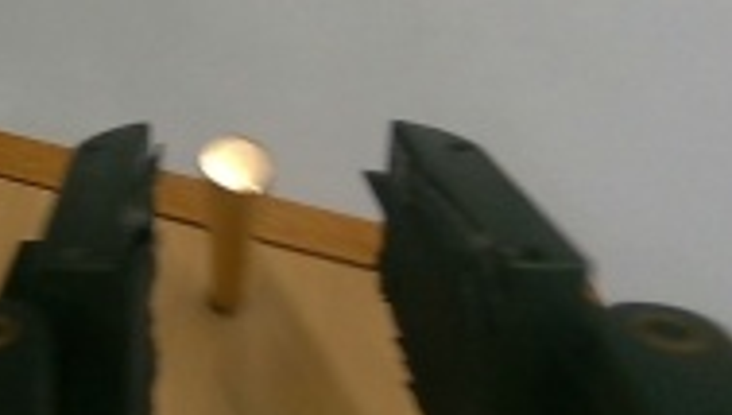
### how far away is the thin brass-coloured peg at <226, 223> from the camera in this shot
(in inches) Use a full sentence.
The estimated depth of the thin brass-coloured peg at <226, 223> from the camera is 3.9 inches.

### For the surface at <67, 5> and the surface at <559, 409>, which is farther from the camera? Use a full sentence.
Comparing how far the surface at <67, 5> and the surface at <559, 409> are from the camera, the farther is the surface at <67, 5>.

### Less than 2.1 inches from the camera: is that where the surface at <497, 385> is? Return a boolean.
false

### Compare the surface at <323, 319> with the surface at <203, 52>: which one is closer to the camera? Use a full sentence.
Depth-wise, of the surface at <323, 319> and the surface at <203, 52>, the nearer is the surface at <323, 319>.

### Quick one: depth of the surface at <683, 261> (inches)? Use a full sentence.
Along the camera's viewing axis, the surface at <683, 261> is 7.2 inches out.

